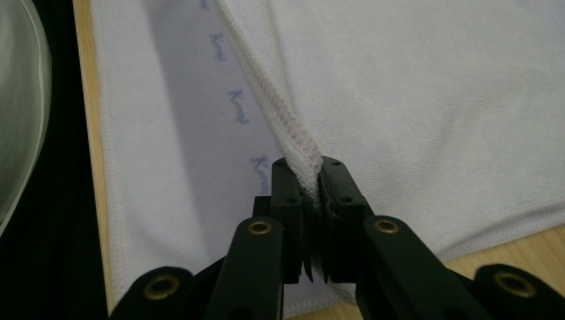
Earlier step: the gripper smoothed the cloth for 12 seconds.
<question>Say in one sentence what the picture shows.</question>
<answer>A black gripper pinches the stitched edge of a white cloth on a light wooden surface.</answer>
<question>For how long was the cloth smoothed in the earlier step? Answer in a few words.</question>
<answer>12 seconds</answer>
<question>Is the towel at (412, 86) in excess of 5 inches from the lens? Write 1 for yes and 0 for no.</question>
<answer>1</answer>
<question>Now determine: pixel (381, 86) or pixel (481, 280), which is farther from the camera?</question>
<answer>pixel (381, 86)</answer>
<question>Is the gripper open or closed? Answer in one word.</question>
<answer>Closed</answer>
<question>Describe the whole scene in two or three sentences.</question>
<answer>A black gripper is holding the edge of a white cloth that lies over a light wooden surface. Part of the cloth is smooth with faint blue script-like markings, while the rest looks soft and fuzzy. At the left is a dark area with part of a pale, curved object.</answer>
